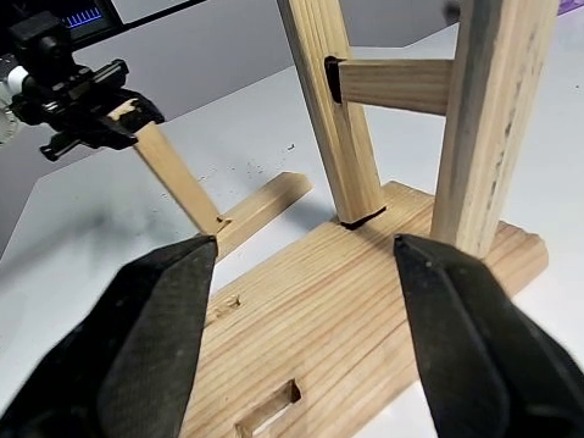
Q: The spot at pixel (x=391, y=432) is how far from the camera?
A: 17.7 centimetres
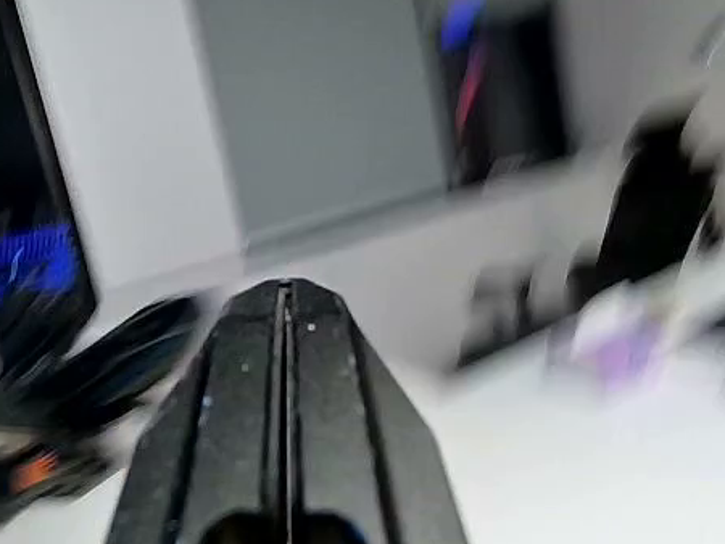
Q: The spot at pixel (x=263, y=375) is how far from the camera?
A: 6.6 centimetres
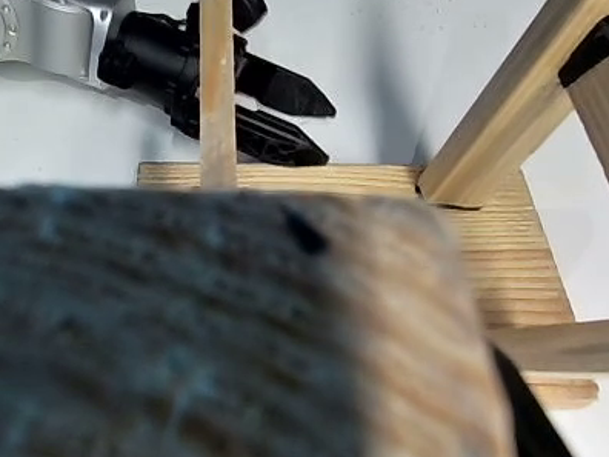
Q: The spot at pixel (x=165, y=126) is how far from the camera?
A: 30.1 centimetres
